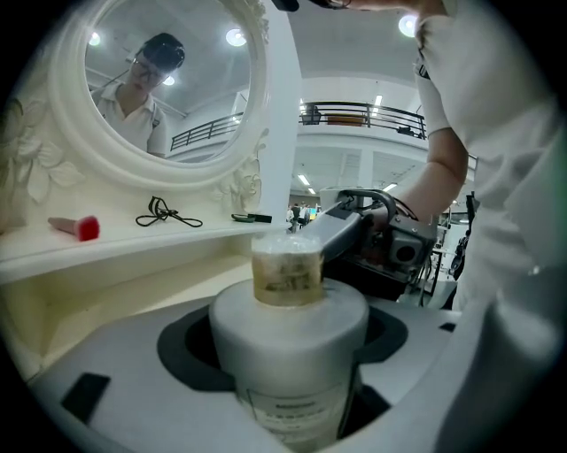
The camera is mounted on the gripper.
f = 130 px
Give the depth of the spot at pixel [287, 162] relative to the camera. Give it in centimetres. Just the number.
76.1

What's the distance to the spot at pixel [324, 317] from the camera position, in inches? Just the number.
2.7

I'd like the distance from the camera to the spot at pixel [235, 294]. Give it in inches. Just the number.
3.4

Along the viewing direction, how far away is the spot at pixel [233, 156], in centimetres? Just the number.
31.3

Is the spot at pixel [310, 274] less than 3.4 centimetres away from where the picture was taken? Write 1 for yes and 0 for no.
0

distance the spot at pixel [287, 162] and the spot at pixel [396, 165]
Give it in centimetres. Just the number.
327.0

